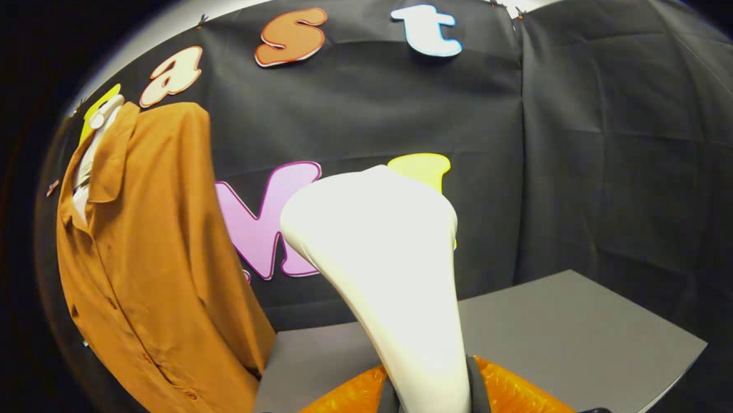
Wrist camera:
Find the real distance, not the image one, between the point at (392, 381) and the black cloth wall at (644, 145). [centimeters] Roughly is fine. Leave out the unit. 78
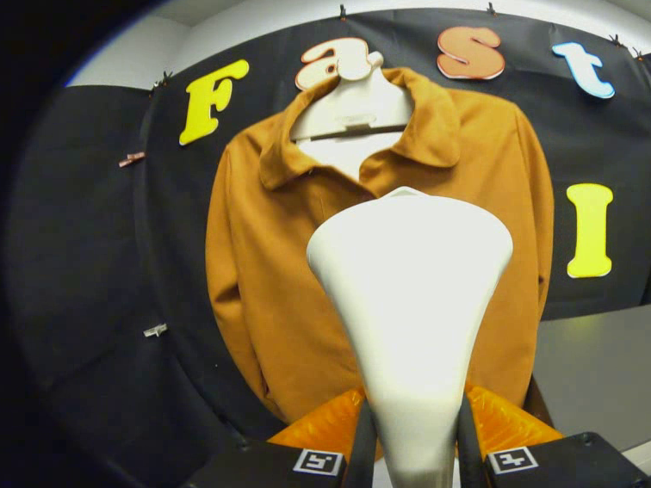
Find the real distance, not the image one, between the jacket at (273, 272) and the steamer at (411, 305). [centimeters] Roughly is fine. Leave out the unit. 24
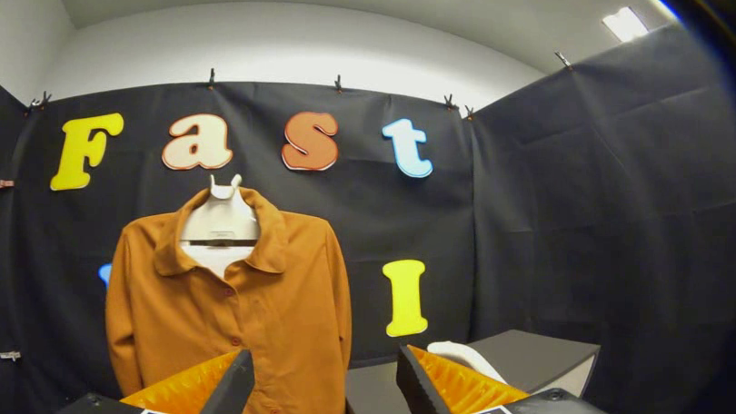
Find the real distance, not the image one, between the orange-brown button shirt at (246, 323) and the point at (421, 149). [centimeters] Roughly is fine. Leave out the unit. 101
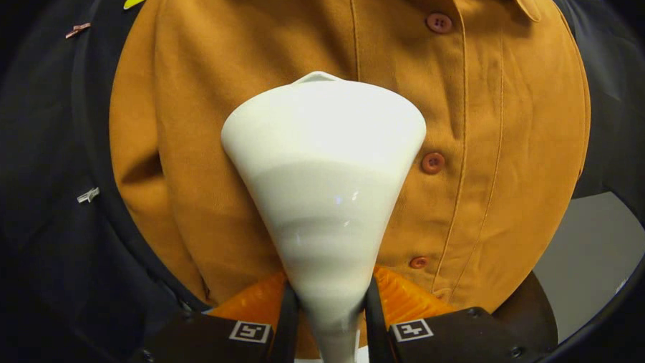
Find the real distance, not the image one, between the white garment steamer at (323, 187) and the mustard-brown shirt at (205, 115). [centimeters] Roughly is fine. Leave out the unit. 8
